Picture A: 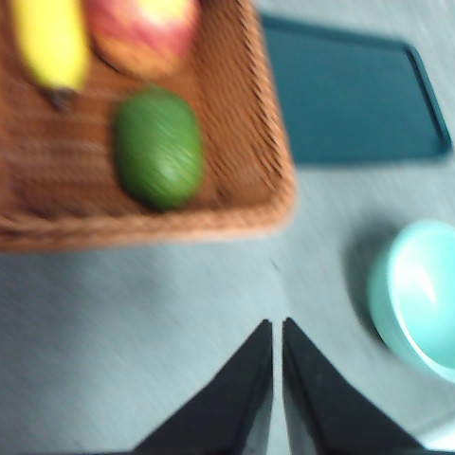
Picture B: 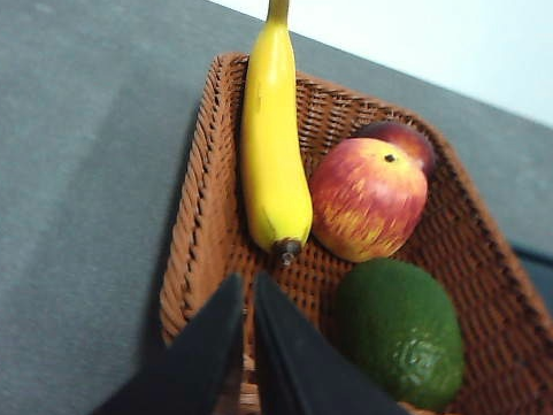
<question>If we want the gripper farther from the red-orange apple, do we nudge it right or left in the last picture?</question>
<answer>Left.</answer>
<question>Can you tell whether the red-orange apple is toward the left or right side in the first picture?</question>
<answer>Left.</answer>
